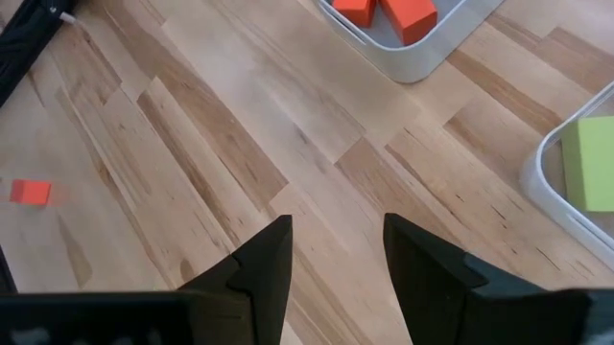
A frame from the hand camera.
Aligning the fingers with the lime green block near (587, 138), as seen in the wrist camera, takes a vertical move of 0.7 centimetres up.
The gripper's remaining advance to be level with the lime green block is 10.0 centimetres.
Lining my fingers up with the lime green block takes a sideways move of 16.8 centimetres right.
